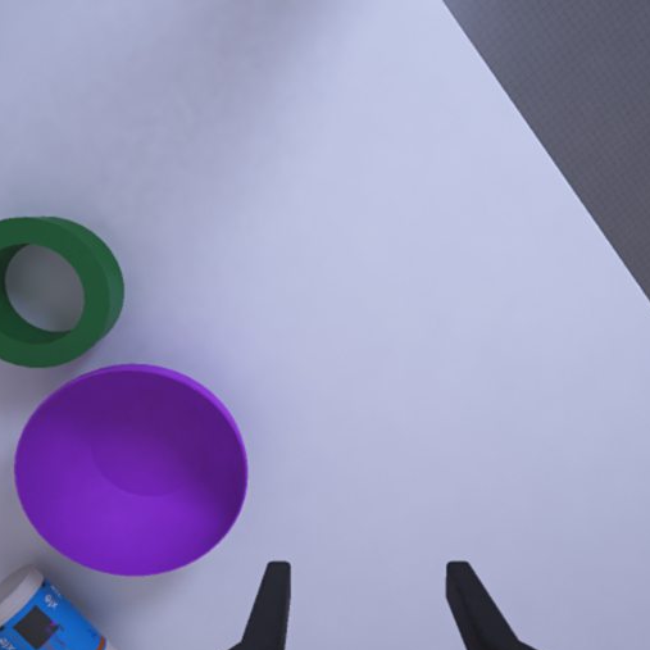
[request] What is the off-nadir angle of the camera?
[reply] ~13°
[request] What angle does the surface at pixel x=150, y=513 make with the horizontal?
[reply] ~42°
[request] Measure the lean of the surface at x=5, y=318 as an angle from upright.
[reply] ~0°
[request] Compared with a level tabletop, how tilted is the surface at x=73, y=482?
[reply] ~46°
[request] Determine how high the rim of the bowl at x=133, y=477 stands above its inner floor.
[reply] ~2.5 inches
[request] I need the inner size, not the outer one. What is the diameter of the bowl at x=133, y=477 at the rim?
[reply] ~6.8 inches
